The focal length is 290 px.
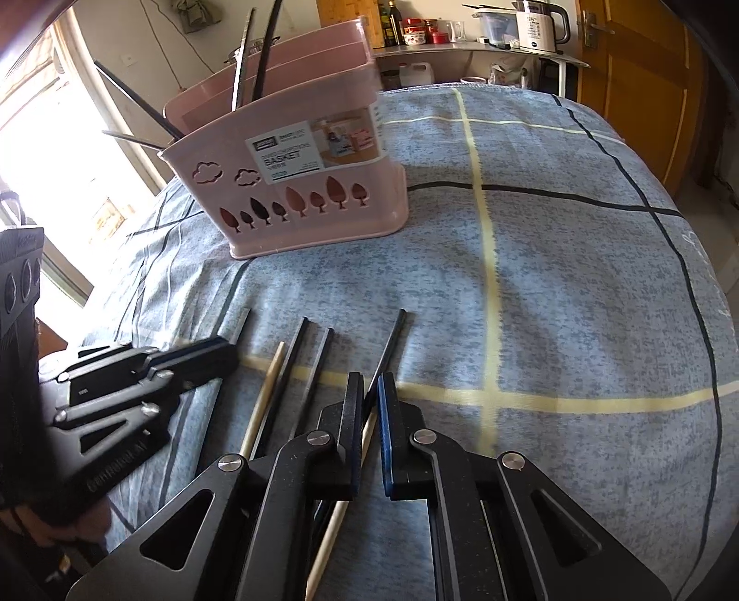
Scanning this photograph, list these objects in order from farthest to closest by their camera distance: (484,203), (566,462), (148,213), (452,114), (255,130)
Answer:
(148,213) → (452,114) → (484,203) → (255,130) → (566,462)

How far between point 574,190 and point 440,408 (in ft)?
0.646

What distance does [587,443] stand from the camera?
87mm

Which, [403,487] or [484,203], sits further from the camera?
[484,203]

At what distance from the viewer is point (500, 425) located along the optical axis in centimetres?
10.4

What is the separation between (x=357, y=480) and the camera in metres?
0.071

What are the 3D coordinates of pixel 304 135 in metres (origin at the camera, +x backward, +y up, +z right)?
(-0.129, 0.094, -0.034)

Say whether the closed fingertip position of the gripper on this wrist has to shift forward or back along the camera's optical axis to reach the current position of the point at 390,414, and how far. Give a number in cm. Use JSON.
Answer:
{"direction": "back", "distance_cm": 3.8}

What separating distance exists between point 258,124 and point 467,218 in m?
0.140

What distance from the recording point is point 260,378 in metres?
0.147

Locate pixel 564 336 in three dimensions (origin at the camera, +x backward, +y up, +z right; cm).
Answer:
(-11.5, -1.3, 9.7)

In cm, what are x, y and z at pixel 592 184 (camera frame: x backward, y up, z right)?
(-16.5, 10.6, 19.0)

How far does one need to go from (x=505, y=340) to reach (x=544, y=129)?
0.281 meters

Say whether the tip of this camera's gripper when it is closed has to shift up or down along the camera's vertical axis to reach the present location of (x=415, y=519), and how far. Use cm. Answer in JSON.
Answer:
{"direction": "down", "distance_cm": 4.9}

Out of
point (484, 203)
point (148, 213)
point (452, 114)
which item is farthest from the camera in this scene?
point (148, 213)

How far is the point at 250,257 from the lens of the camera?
0.208 m

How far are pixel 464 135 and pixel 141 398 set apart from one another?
1.074 feet

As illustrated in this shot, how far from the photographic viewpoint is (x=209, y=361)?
0.135 meters

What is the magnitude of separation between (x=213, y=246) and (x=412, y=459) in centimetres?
24.4

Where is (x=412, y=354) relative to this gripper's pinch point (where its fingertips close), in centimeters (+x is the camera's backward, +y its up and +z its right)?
(-0.4, 1.6, 2.0)

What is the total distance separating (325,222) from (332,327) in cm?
7.7

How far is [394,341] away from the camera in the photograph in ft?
0.455

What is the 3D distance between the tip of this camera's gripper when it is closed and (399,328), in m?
0.034

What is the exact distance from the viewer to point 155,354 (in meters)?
0.123

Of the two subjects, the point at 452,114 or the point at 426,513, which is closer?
the point at 426,513

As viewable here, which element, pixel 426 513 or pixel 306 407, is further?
pixel 306 407

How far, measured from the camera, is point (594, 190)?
0.161 meters
